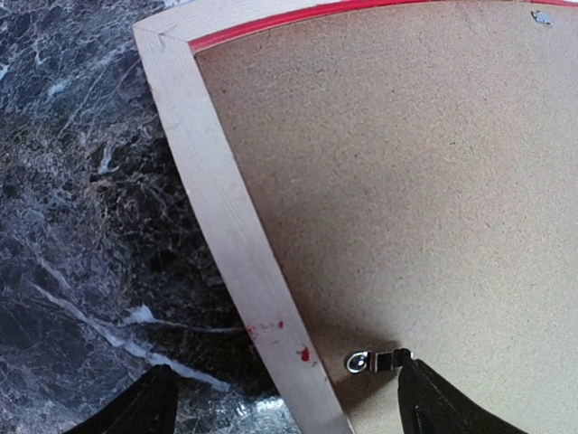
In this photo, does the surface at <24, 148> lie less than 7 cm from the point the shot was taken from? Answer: No
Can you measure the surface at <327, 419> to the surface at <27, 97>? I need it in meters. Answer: The straight-line distance between the surface at <327, 419> and the surface at <27, 97> is 0.168 m.
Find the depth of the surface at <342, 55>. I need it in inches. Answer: The distance between the lens and the surface at <342, 55> is 3.9 in.
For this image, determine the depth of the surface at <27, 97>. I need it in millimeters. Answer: The camera sees the surface at <27, 97> at a depth of 90 mm.
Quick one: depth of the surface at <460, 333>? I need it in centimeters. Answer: Looking through the camera, the surface at <460, 333> is about 10.4 cm away.
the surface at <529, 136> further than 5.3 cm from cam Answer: Yes
